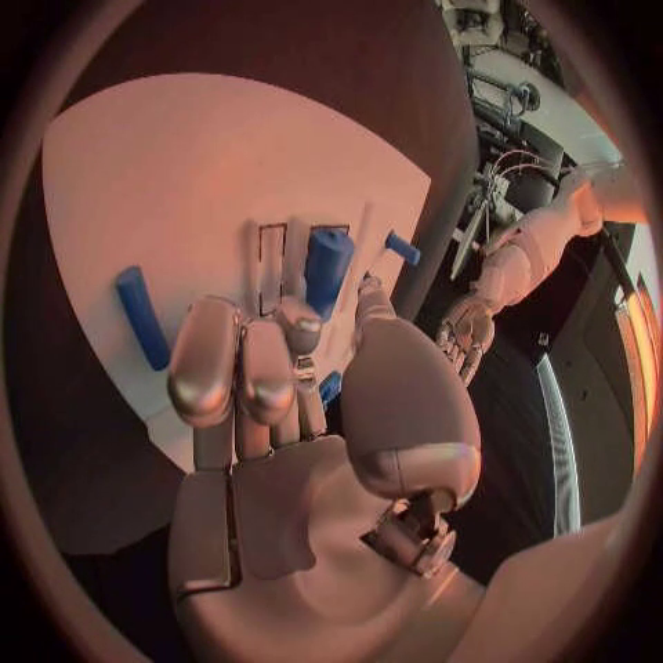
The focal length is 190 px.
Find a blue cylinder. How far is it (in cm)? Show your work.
Position in the image: (326, 270)
Edge pixels: (305, 268), (345, 275)
Apparent size = sqrt((345 - 305)^2 + (275 - 268)^2) = 41 px
Real size: about 2.8 cm
Distance from the camera = focal length * real size / apparent size = 190 * 2.8 / 41 = 13.0 cm
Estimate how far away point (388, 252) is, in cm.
24.2
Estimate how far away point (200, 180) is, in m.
0.07
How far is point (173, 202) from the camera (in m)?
0.07
